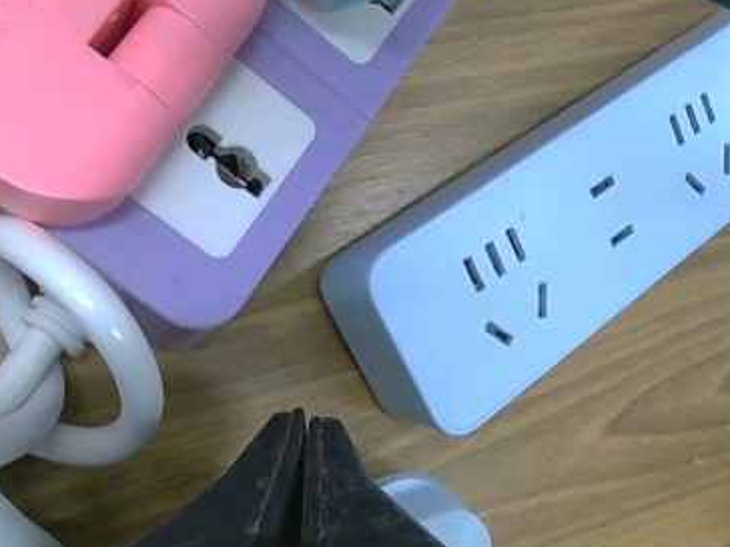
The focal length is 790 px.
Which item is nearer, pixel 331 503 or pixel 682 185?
pixel 331 503

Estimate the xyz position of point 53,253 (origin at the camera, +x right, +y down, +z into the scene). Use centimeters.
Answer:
(-4.9, -0.3, 12.3)

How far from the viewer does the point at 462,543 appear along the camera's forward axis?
159 mm

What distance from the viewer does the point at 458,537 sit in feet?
0.521

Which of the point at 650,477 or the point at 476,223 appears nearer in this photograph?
the point at 476,223

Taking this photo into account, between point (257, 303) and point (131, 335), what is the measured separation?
52 millimetres

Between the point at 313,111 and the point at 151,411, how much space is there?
6.3 cm

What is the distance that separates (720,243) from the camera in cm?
23.9

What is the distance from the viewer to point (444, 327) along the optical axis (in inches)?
6.33

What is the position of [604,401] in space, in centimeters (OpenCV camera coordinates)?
(6.5, 3.5, 21.3)

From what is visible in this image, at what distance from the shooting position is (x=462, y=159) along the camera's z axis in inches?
8.06

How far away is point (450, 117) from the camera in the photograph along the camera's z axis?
0.672ft

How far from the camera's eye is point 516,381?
169mm

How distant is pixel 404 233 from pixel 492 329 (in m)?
0.028

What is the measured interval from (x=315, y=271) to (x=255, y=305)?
0.017 m

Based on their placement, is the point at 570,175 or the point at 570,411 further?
the point at 570,411

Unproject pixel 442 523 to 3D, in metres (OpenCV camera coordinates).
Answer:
(0.016, 0.051, 0.156)

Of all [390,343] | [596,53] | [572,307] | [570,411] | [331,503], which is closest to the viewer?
[331,503]

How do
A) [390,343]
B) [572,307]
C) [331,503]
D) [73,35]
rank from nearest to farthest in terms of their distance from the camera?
[331,503]
[73,35]
[390,343]
[572,307]

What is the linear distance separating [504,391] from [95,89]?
101 mm

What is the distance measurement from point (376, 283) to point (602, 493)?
10.0 centimetres

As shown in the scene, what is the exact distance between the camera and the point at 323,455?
115 mm

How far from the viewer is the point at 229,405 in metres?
0.169
